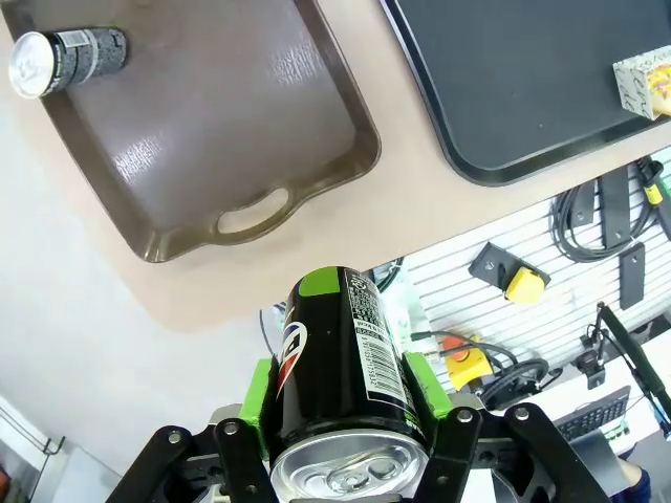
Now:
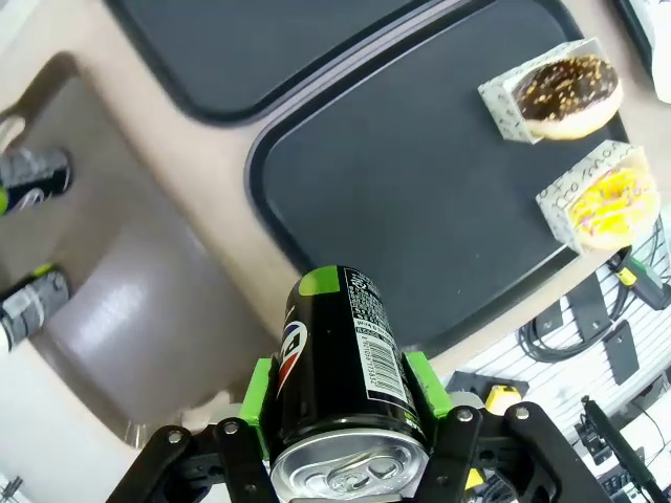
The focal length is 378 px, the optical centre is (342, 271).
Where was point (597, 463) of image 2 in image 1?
[590, 386]
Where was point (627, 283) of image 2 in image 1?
[653, 201]
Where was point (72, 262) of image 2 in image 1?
[140, 22]
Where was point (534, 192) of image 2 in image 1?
[612, 59]
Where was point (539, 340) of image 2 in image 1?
[570, 230]
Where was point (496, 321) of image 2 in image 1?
[564, 167]
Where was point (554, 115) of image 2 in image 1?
out of view
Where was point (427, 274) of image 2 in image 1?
[516, 97]
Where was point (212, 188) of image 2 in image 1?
out of view
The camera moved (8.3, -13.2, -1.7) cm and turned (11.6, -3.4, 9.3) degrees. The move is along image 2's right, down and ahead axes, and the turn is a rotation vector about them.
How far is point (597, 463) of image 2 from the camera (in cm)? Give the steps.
Same point in image 1: (590, 386)
Lens distortion: too large to triangulate
Estimated depth: about 64.6 cm
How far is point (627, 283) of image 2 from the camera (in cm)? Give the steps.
Same point in image 1: (653, 201)
Lens distortion: too large to triangulate
Estimated depth: about 50.0 cm
